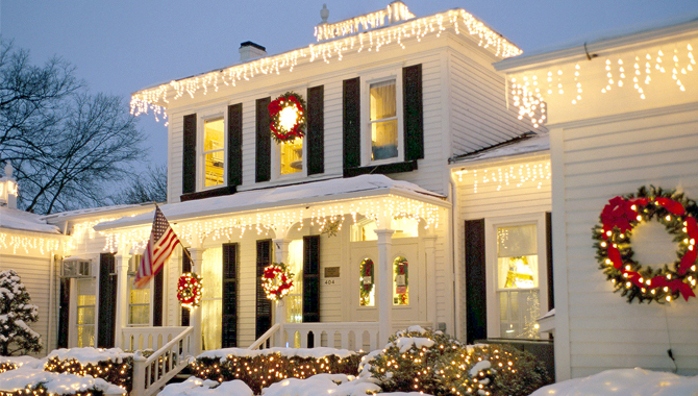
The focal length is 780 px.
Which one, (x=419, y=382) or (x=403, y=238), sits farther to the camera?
(x=403, y=238)

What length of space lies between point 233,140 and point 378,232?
16.9 feet

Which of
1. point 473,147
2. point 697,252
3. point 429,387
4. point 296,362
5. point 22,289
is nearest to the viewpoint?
point 697,252

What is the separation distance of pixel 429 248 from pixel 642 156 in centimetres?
548

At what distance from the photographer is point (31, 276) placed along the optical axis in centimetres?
1792

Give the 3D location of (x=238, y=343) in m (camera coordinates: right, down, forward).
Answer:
(-2.14, 2.81, 15.03)

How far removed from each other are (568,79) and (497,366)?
3049 millimetres

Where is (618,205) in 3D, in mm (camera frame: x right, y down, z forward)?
(2610, 76, 7543)

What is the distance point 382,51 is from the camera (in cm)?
1388

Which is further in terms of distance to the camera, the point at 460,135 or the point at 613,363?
the point at 460,135

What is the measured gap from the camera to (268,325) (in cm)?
1450

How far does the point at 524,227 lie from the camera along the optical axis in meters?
12.4

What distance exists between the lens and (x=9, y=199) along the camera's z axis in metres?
19.6

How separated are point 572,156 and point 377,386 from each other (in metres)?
3.36

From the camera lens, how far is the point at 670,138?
24.8ft

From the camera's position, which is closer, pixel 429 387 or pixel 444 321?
pixel 429 387

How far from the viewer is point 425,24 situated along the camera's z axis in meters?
13.1

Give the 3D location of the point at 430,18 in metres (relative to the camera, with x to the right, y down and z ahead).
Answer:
(1.36, -3.00, 12.98)

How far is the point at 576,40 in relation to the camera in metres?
7.79

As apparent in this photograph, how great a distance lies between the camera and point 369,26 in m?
14.4

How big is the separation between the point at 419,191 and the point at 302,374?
3.34 m

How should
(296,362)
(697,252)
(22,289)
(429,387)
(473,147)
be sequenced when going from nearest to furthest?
(697,252)
(429,387)
(296,362)
(473,147)
(22,289)

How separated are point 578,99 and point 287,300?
314 inches
